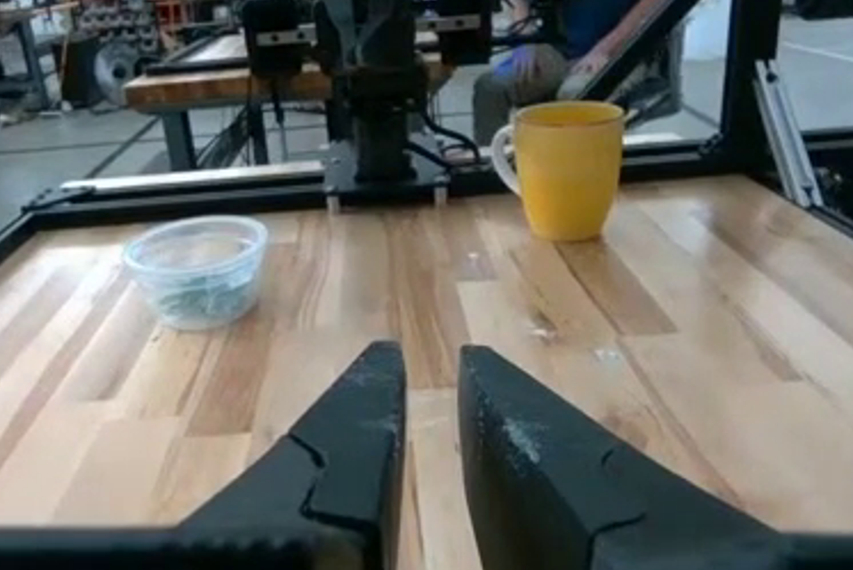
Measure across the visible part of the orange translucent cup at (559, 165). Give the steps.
True size ≈ 11.7 cm
Endpoints: (559, 101), (559, 241)
Size in pixels = 241 - 101 = 140 px
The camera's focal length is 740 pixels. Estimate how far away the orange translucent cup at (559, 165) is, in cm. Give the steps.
Depth = focal length * true size / size in pixels = 740 * 11.7 / 140 = 61.8 cm
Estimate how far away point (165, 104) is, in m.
1.425
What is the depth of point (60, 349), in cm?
51.8
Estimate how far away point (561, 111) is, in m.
0.619
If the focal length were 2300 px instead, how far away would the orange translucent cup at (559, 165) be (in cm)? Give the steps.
Depth = focal length * true size / size in pixels = 2300 * 11.7 / 140 = 192.2 cm
